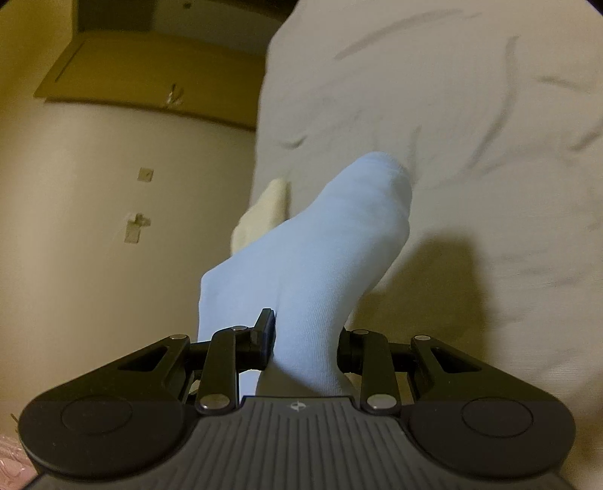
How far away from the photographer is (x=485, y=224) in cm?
26.6

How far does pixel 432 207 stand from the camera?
1.092 ft

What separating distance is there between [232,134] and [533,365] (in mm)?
2057

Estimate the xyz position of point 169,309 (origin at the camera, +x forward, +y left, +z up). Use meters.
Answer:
(1.478, 0.763, -0.295)

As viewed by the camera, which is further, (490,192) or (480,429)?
(490,192)

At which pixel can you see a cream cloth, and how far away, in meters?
(263, 210), 0.684 meters

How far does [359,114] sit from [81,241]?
1.57 metres

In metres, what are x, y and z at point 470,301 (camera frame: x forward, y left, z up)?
(0.269, -0.186, -0.048)

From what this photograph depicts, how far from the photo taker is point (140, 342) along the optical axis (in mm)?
1358

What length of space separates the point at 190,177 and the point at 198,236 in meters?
0.39

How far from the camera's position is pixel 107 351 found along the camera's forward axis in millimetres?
1244

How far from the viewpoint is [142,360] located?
7.4cm

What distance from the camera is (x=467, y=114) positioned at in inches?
11.13

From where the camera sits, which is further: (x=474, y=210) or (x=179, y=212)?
(x=179, y=212)

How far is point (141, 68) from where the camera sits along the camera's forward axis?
134.0 cm

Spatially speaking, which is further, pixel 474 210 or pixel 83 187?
pixel 83 187

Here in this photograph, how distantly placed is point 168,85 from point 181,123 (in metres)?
0.29

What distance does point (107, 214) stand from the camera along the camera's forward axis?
52.93 inches
